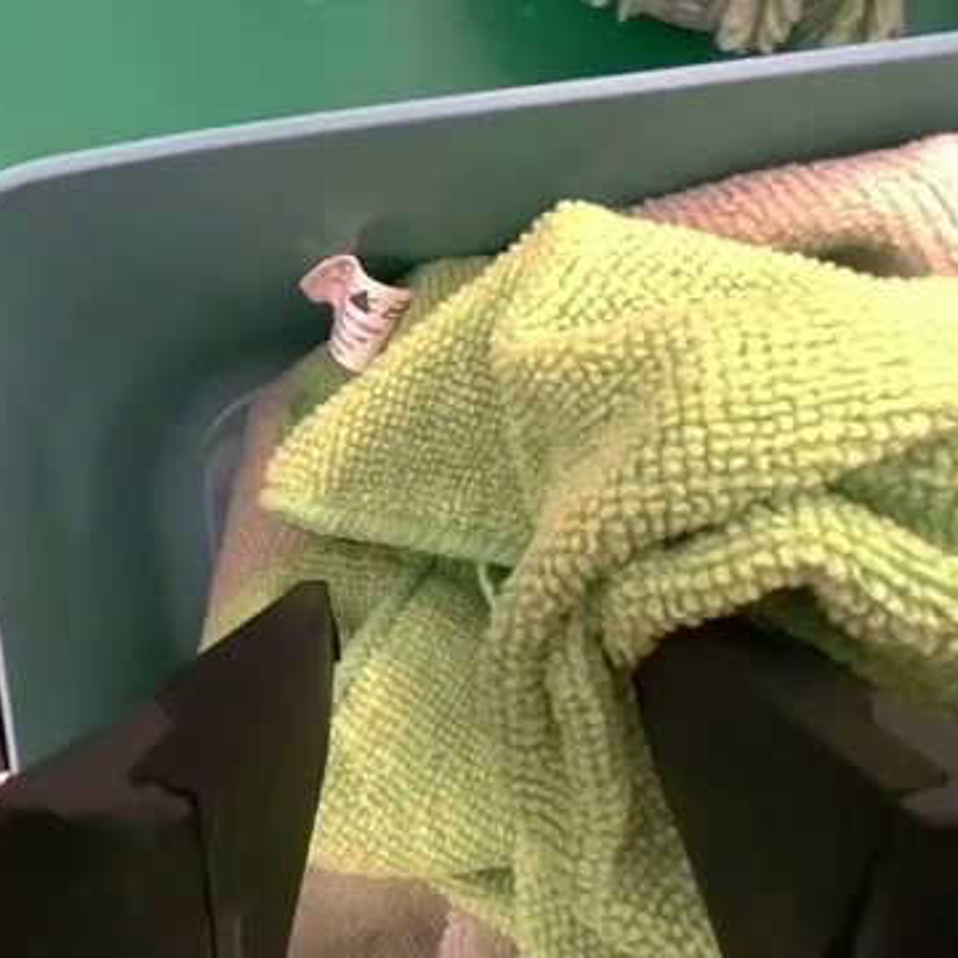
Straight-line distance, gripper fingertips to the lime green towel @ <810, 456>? ~0.043 m
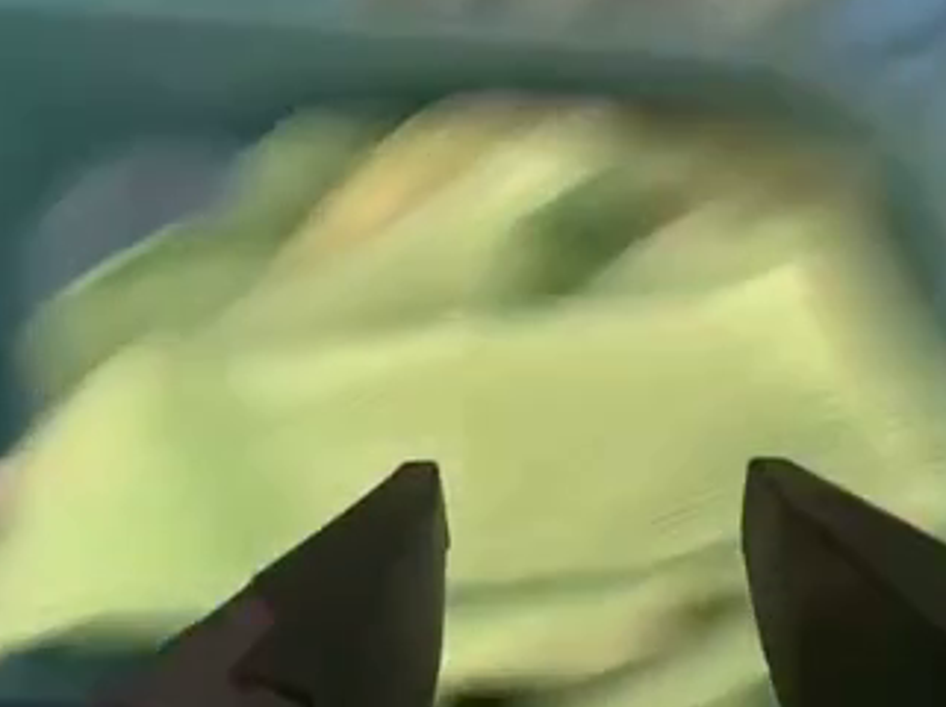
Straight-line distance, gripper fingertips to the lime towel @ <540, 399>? ~0.076 m
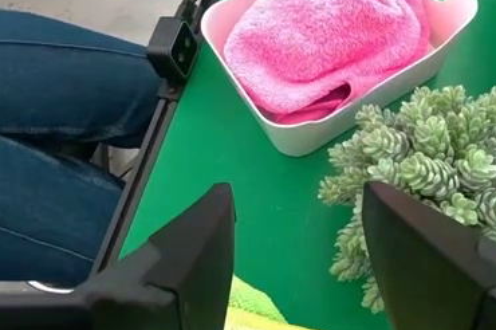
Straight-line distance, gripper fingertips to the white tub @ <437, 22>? ~0.324 m
